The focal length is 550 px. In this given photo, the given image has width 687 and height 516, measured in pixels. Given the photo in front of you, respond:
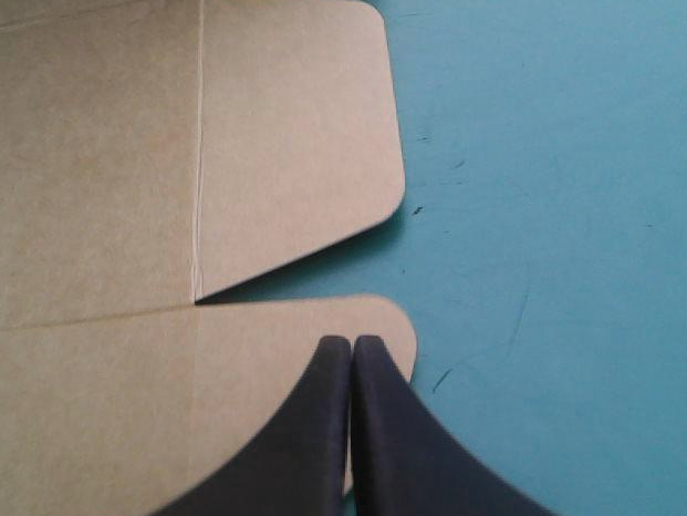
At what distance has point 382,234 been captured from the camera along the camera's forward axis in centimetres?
21.7

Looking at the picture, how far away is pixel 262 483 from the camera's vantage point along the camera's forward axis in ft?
0.22

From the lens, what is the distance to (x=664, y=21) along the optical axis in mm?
238

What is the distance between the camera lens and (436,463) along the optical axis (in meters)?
0.07

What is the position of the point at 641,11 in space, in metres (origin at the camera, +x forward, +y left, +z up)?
(0.241, -0.133, 0.110)

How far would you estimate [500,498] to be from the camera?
6.6cm

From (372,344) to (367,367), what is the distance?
12 mm

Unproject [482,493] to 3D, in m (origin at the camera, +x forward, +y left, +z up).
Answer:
(0.067, -0.016, -0.028)

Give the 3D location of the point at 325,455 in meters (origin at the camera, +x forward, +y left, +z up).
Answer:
(0.076, 0.002, -0.027)

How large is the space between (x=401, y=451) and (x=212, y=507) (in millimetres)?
27

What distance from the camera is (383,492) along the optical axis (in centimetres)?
6.7

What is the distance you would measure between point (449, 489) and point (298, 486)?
18 millimetres

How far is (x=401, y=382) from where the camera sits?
9.8 cm

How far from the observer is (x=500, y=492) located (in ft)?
0.22

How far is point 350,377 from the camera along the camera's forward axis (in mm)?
100
